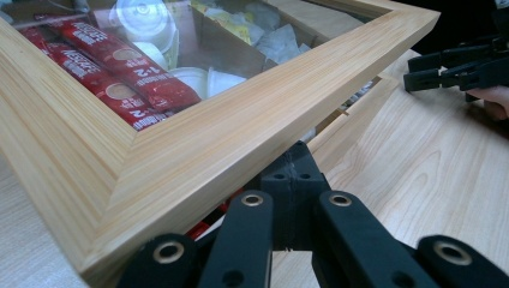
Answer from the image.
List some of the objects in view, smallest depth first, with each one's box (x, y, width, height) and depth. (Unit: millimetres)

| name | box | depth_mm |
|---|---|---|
| wooden box | [0, 0, 438, 286] | 76 |
| red snack packet | [47, 43, 119, 88] | 131 |
| red snack packet | [35, 14, 165, 98] | 132 |

